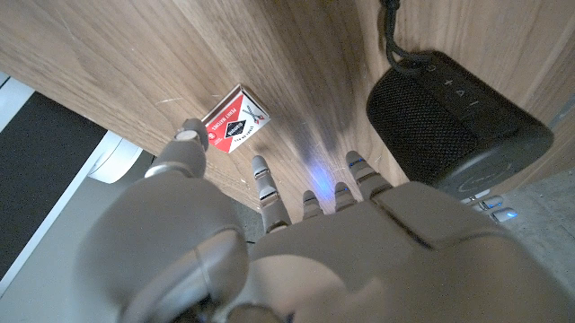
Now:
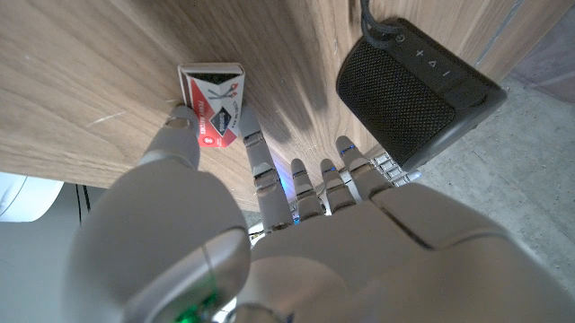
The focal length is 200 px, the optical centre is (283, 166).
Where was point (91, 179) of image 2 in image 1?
[150, 147]
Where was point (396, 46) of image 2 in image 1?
[425, 74]
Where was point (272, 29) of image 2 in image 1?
[303, 48]
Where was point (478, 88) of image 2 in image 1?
[509, 120]
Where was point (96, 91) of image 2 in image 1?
[167, 78]
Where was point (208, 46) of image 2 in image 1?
[249, 56]
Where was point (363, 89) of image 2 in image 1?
[389, 112]
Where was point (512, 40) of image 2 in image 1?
out of view
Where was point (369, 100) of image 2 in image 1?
[393, 123]
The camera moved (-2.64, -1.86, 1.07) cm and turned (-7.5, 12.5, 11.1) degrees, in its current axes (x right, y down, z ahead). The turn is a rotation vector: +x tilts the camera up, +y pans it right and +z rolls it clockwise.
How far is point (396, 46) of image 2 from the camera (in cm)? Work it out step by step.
Match in image 1: (425, 74)
Lens distortion: small, but non-square pixels can throw off triangulation
Depth ≈ 14.9 cm
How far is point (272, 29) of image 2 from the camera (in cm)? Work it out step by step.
Match in image 1: (303, 48)
Lens distortion: small, but non-square pixels can throw off triangulation
Depth ≈ 12.2 cm
